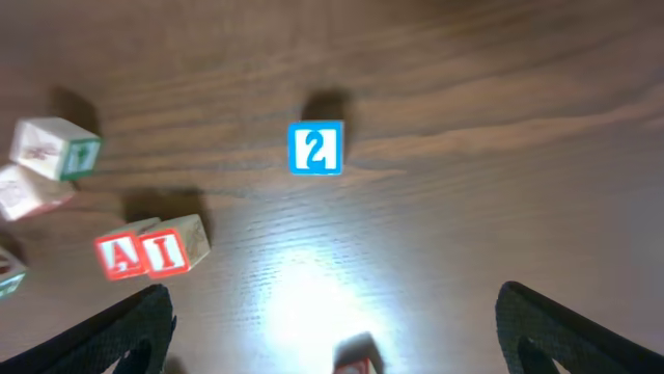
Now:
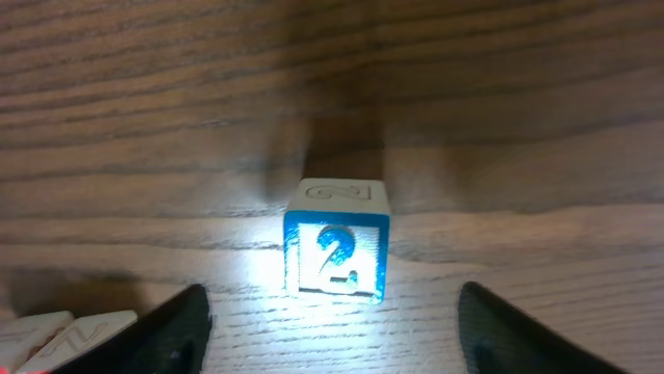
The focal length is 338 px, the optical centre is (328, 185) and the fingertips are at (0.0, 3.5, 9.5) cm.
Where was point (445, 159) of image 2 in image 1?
[375, 107]
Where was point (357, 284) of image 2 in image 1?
[326, 164]
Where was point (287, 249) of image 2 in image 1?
[289, 146]
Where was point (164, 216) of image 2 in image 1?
[219, 150]
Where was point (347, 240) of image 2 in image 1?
[319, 139]
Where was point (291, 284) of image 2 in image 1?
[292, 167]
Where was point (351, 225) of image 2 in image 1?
[321, 131]
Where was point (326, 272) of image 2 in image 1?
[310, 158]
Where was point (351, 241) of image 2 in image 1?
[321, 140]
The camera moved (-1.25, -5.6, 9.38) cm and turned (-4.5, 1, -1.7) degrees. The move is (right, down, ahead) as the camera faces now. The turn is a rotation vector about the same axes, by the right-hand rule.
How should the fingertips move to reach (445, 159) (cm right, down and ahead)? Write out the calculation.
In image 1: (375, 107)
Lens distortion: small
Corrected for the turn = (375, 107) rotated by (4.5, -1, 1.7) degrees = (373, 80)
Parallax in y = 80 - 159 = -79 px
Pixels from centre = 80 - 185 = -105 px
Depth = (focal length * move down - pixels from centre * move ahead) / parallax = (338 * (-5.6) - (-105) * 9.38) / (-79) = (-1892.8 - (-984.9)) / (-79) = -907.9 / (-79) = 11.5 cm
Right of the camera = (x - centre x) * depth / focal length = (445 - 328) * 11.5 / 338 = 4.0 cm
Down from the camera = (y - centre y) * depth / focal length = (159 - 185) * 11.5 / 338 = -0.9 cm
From the fingertips = (right, down, depth) - fingertips = (4.0, -0.9, 11.5) - (0.0, 3.5, 9.5) = (4.0, -4.4, 2.0) cm
If I closed now, would that point be between the fingertips? no
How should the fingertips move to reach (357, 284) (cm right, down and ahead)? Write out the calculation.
In image 1: (326, 164)
Lens distortion: small
Corrected for the turn = (326, 164) rotated by (4.5, -1, 1.7) degrees = (321, 137)
Parallax in y = 137 - 284 = -147 px
Pixels from centre = 137 - 185 = -48 px
Depth = (focal length * move down - pixels from centre * move ahead) / parallax = (338 * (-5.6) - (-48) * 9.38) / (-147) = (-1892.8 - (-450.24)) / (-147) = -1442.56 / (-147) = 9.8 cm
Right of the camera = (x - centre x) * depth / focal length = (357 - 328) * 9.8 / 338 = 0.8 cm
Down from the camera = (y - centre y) * depth / focal length = (284 - 185) * 9.8 / 338 = 2.9 cm
From the fingertips = (right, down, depth) - fingertips = (0.8, 2.9, 9.8) - (0.0, 3.5, 9.5) = (0.8, -0.6, 0.3) cm
If I closed now, would that point be between the fingertips? maybe
